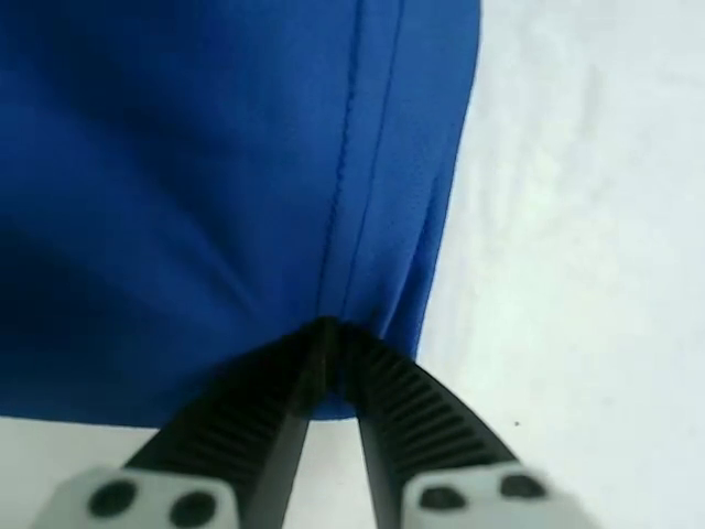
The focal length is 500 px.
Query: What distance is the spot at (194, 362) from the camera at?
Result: approx. 12.3 cm
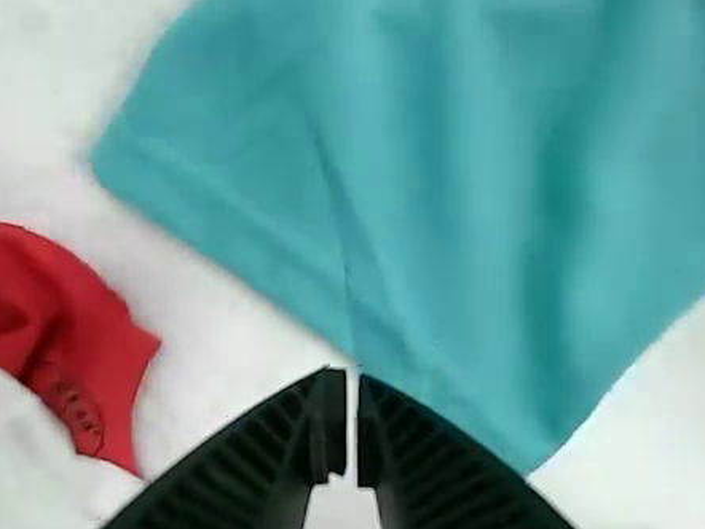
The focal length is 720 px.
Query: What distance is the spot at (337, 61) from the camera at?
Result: approx. 19.3 cm
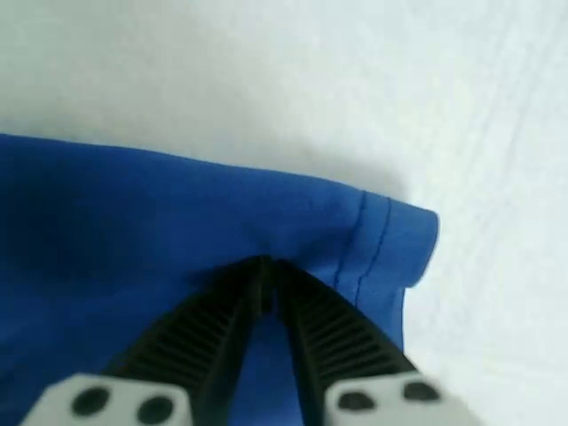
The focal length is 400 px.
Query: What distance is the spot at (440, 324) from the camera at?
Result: approx. 13.5 cm
